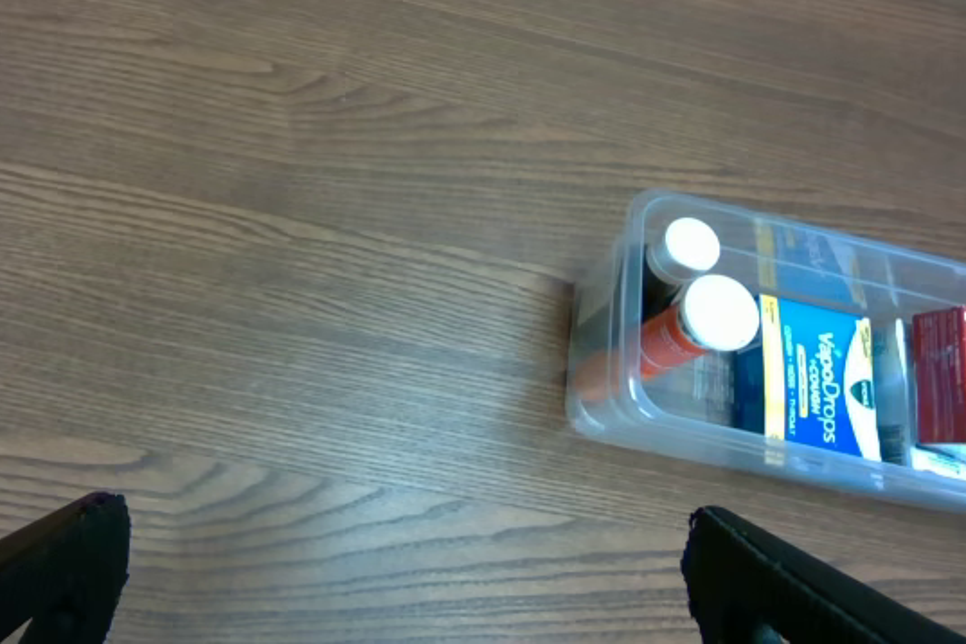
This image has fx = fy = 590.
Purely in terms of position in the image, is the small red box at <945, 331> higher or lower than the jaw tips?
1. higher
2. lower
1
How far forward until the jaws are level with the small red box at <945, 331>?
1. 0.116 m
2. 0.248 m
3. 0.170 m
2
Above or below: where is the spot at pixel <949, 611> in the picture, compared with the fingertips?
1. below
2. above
1
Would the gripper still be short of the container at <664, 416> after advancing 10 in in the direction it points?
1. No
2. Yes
1
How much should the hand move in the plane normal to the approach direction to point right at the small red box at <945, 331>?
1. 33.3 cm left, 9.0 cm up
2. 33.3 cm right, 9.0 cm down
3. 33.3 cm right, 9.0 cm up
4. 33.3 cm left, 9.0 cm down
2
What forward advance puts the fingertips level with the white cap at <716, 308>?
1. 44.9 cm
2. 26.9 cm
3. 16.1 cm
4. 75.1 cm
3
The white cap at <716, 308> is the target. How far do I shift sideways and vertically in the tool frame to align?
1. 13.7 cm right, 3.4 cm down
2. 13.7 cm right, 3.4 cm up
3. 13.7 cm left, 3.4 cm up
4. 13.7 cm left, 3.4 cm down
1
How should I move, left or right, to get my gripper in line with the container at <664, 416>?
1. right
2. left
1
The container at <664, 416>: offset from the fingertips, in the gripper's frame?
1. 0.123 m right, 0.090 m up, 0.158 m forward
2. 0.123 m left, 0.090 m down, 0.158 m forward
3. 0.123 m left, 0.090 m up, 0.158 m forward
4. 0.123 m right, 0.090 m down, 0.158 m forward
4
